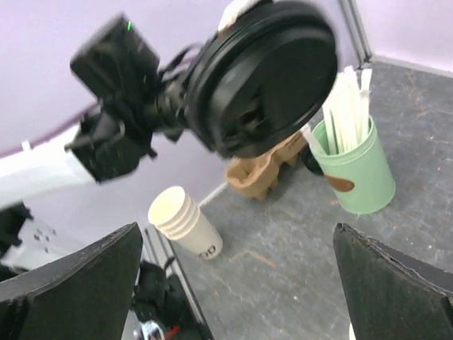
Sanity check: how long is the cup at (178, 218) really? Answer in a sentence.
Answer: The actual length of the cup at (178, 218) is close to 18 cm.
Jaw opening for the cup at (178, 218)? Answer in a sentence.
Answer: To fit around the cup at (178, 218), the fingers should spread 8 cm.
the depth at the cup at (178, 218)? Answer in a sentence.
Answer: Looking through the camera, the cup at (178, 218) is about 64 cm away.
